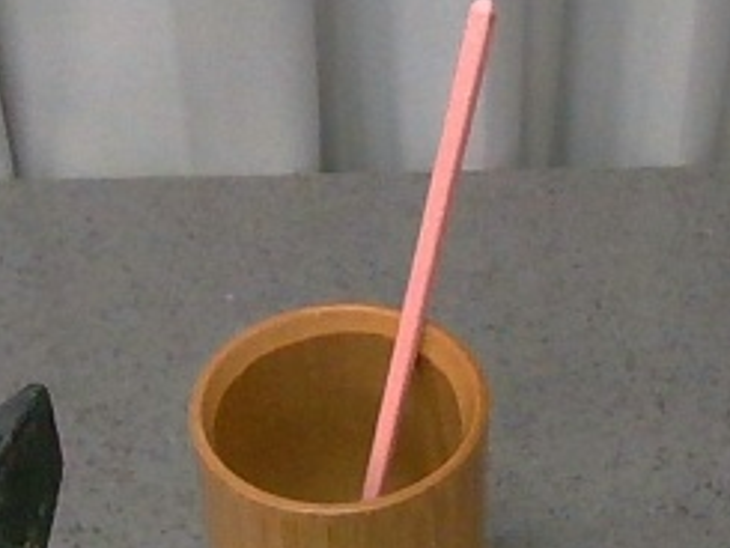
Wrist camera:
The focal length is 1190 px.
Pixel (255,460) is 9.3 cm above the table.
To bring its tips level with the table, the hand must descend 27.7 cm.
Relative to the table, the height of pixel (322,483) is 7.1 cm.
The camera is 34.7 cm above the table.
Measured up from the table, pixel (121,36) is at 8.3 cm.
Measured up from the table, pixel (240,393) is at 11.6 cm.
